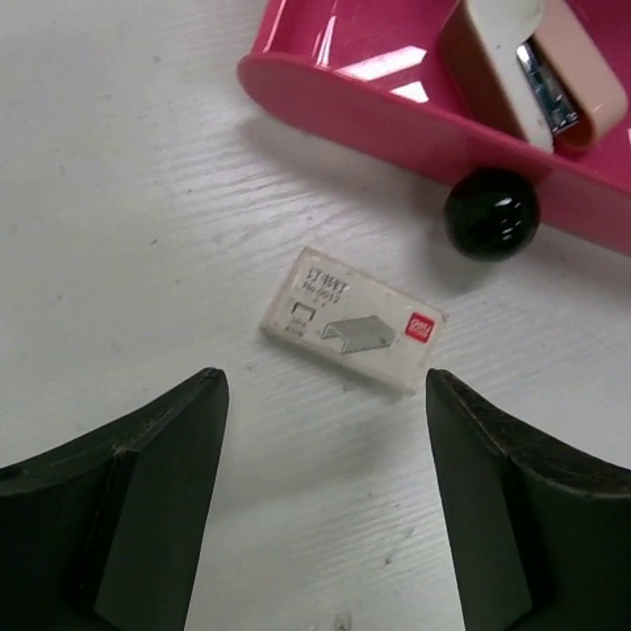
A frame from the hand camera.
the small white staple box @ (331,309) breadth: 30 mm
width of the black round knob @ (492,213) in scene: 28 mm
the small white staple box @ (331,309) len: 54 mm
